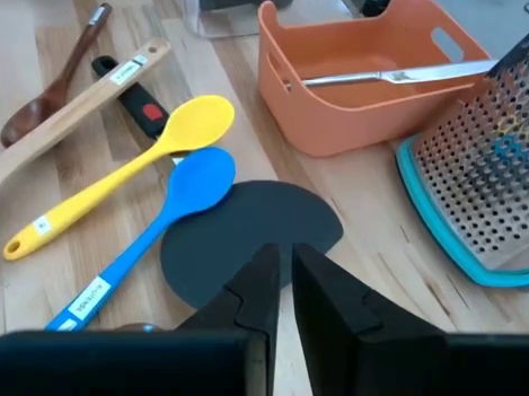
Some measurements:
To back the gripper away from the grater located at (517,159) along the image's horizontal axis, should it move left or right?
left
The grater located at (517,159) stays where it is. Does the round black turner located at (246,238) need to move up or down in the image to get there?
up
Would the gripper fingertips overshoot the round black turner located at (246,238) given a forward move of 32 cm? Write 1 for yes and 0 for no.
1
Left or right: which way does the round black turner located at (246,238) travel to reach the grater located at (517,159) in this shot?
right
